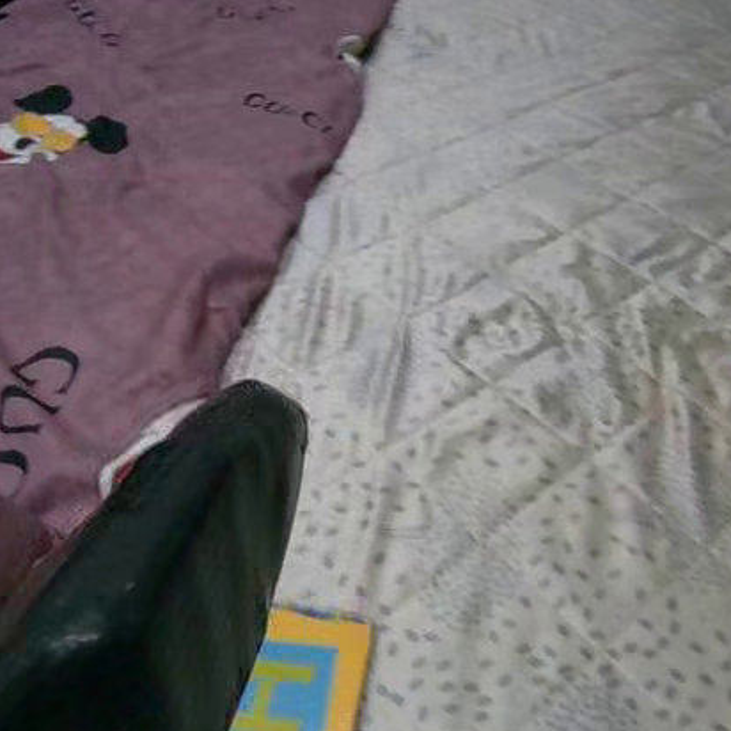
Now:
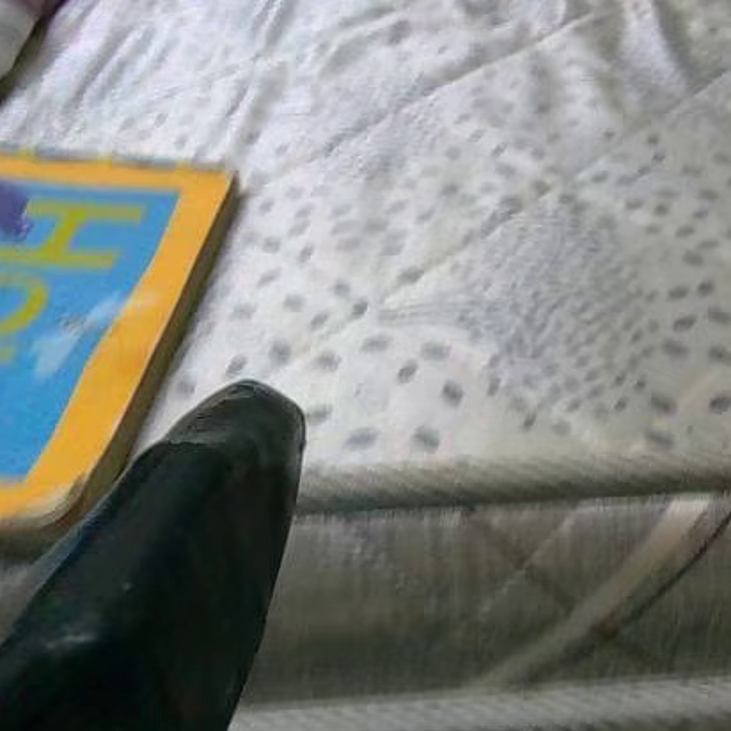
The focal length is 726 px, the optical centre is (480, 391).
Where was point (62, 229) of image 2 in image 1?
[261, 690]
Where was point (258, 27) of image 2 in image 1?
[378, 406]
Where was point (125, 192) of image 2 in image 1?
[299, 646]
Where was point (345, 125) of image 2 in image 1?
[447, 550]
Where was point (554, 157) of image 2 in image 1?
[599, 617]
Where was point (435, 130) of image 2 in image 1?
[514, 570]
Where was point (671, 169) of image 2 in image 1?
[682, 643]
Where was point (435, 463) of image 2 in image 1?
out of view
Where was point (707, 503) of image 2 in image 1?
out of view
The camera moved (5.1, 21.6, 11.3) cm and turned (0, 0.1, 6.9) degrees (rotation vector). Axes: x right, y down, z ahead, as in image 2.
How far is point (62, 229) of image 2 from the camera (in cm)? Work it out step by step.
In image 1: (261, 690)
Lens distortion: small
Without the rotation = (261, 690) rotated by (0, -0.1, -6.9) degrees = (297, 714)
Shift in y = 714 - 229 = 485 px
Pixels from centre = 714 - 391 = 323 px
Depth = (focal length · move down - pixels from centre · move ahead) / shift = (726 · 21.6 - 323 · 11.3) / 485 = (15681.6 - 3649.9) / 485 = 12031.7 / 485 = 24.8 cm
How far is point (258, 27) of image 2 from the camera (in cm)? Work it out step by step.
In image 1: (378, 406)
Lens distortion: small
Without the rotation = (378, 406) rotated by (0, -0.1, -6.9) degrees = (379, 418)
Shift in y = 418 - 27 = 391 px
Pixels from centre = 418 - 391 = 27 px
Depth = (focal length · move down - pixels from centre · move ahead) / shift = (726 · 21.6 - 27 · 11.3) / 391 = (15681.6 - 305.1) / 391 = 15376.5 / 391 = 39.3 cm
